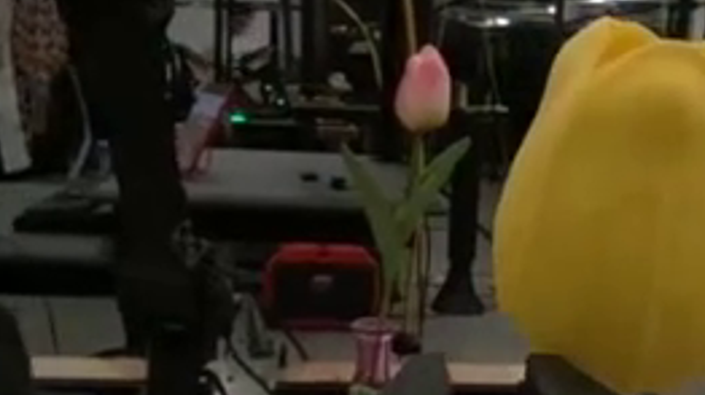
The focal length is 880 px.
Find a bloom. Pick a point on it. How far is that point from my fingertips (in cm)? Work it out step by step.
Where the fingertips would meet: pixel (494, 389), depth: about 10.9 cm
Bloom: pixel (429, 90), depth: about 50.1 cm
Forward = object depth - fingertip depth = 50.1 - 10.9 = 39.2 cm
Right of the fingertips: about 0.1 cm
Down from the fingertips: about -10.5 cm
Distance = sqrt(forward^2 + right^2 + down^2) = sqrt(39.2^2 + 0.1^2 + (-10.5)^2) = 40.6 cm
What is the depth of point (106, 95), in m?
0.640
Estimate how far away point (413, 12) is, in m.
1.430
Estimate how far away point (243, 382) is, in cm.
80.2
